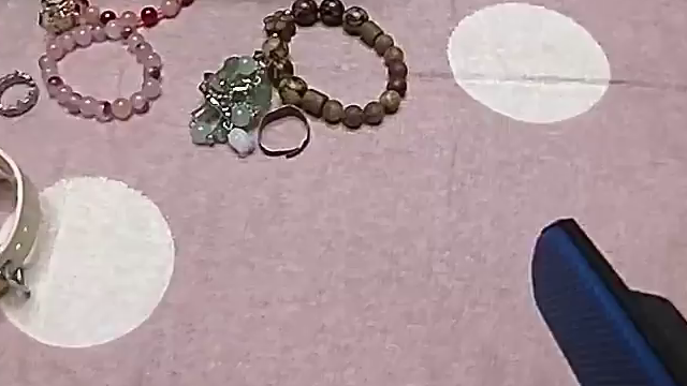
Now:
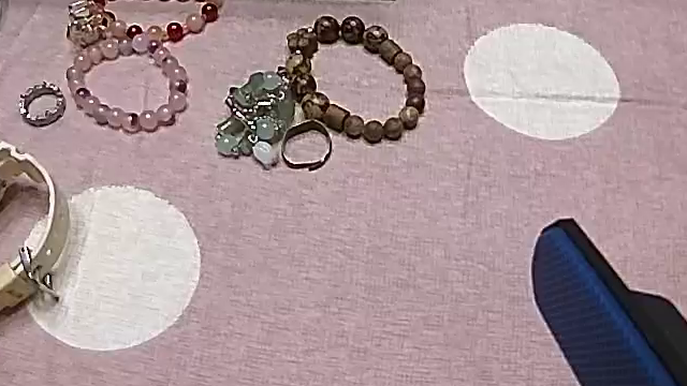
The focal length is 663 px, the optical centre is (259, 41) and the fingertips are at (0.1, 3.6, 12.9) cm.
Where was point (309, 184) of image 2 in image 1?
[286, 172]
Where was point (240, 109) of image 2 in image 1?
[215, 96]
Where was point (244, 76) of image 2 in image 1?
[219, 61]
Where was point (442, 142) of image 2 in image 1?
[425, 127]
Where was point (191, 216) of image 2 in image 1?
[165, 207]
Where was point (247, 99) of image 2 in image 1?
[222, 84]
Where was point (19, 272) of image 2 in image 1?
out of view
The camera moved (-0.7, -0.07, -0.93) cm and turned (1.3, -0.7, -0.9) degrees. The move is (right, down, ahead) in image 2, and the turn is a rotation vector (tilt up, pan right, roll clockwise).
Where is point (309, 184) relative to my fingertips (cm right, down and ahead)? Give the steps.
Same point in image 1: (286, 172)
Lens distortion: small
Corrected for the turn = (286, 172) rotated by (-1.3, 0.7, 0.9) degrees = (292, 188)
Shift in x = 292 − 309 = -17 px
Pixels from centre = 292 − 259 = 33 px
Depth = (focal length × move right − pixels from centre × move ahead) ÷ shift = (663 × (-0.7) − 33 × (-0.93)) ÷ (-17) = (-464.1 − (-30.69)) ÷ (-17) = -433.41 ÷ (-17) = 25.5 cm
Right of the camera = (x − centre x) × depth ÷ focal length = (309 − 259) × 25.5 ÷ 663 = 1.9 cm
Down from the camera = (y − centre y) × depth ÷ focal length = (184 − 41) × 25.5 ÷ 663 = 5.5 cm
From the fingertips = (right, down, depth) − fingertips = (1.9, 5.5, 25.5) − (0.1, 3.6, 12.9) = (1.8, 1.9, 12.6) cm
Between the fingers? no
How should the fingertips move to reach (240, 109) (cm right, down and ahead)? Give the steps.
Same point in image 1: (215, 96)
Lens distortion: small
Corrected for the turn = (215, 96) rotated by (-1.3, 0.7, 0.9) degrees = (222, 110)
Shift in x = 222 − 240 = -18 px
Pixels from centre = 222 − 259 = -37 px
Depth = (focal length × move right − pixels from centre × move ahead) ÷ shift = (663 × (-0.7) − (-37) × (-0.93)) ÷ (-18) = (-464.1 − 34.41) ÷ (-18) = -498.51 ÷ (-18) = 27.7 cm
Right of the camera = (x − centre x) × depth ÷ focal length = (240 − 259) × 27.7 ÷ 663 = -0.8 cm
Down from the camera = (y − centre y) × depth ÷ focal length = (109 − 41) × 27.7 ÷ 663 = 2.8 cm
From the fingertips = (right, down, depth) − fingertips = (-0.8, 2.8, 27.7) − (0.1, 3.6, 12.9) = (-0.9, -0.8, 14.8) cm
Between the fingers? no
